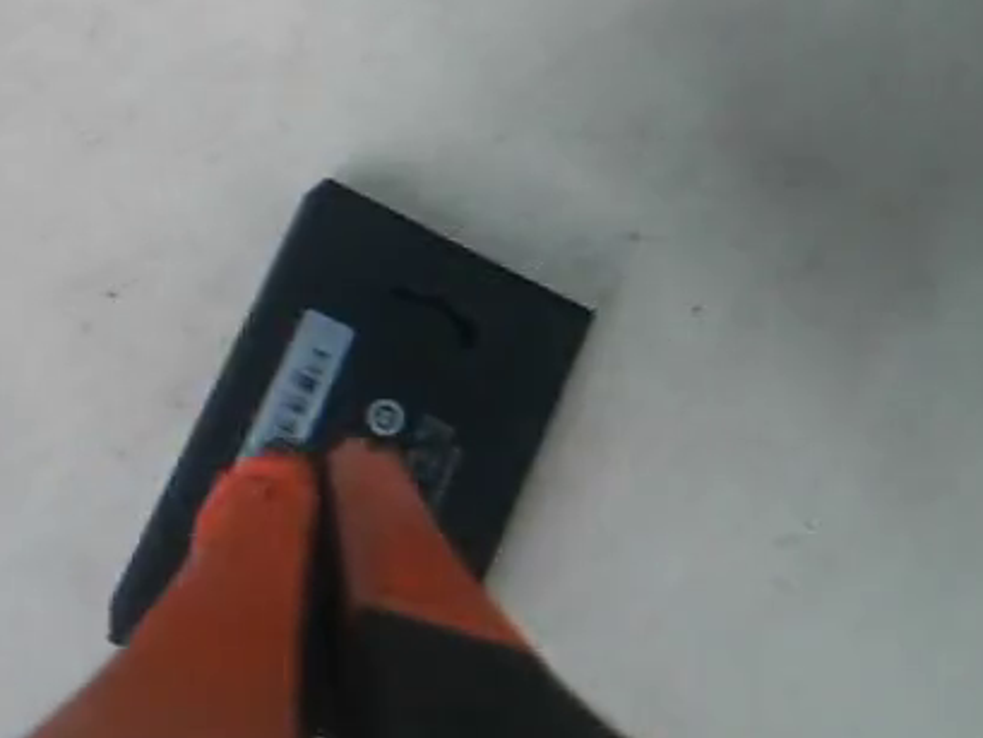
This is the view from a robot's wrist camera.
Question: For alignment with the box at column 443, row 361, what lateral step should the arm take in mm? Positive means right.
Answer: 19

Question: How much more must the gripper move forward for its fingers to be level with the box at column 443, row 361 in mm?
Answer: 71

